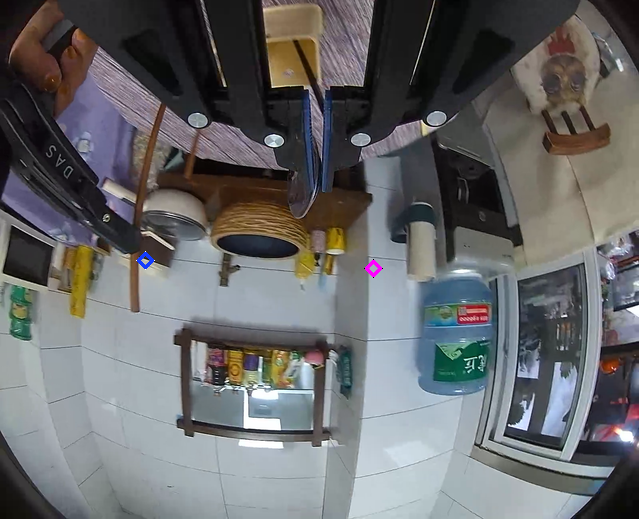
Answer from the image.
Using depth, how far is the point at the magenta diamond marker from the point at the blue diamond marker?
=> 92.6 centimetres
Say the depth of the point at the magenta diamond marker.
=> 86.1 centimetres
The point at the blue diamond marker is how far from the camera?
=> 84.4 centimetres
